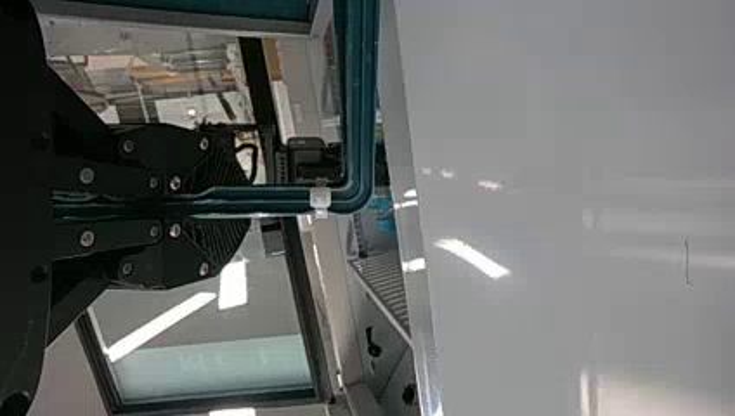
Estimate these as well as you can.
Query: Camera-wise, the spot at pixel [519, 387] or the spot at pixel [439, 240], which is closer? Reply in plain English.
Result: Comparing the spot at pixel [519, 387] and the spot at pixel [439, 240], the smaller distance from the camera belongs to the spot at pixel [439, 240].
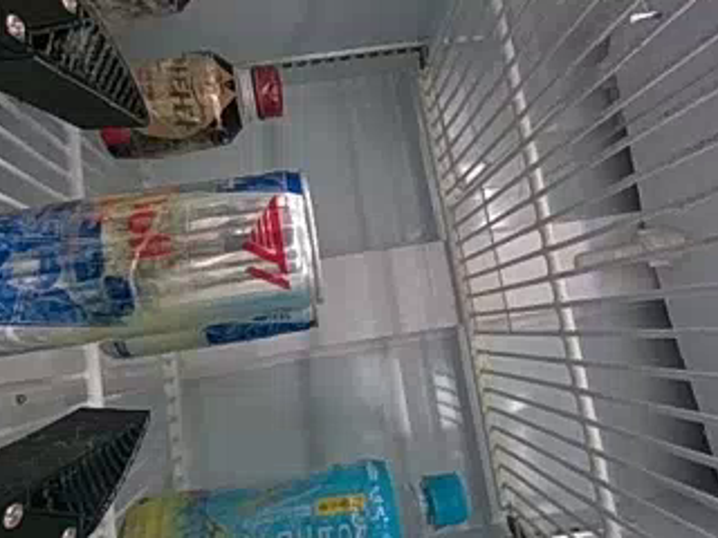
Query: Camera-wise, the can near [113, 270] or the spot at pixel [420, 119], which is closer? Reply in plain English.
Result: Comparing the can near [113, 270] and the spot at pixel [420, 119], the smaller distance from the camera belongs to the can near [113, 270].
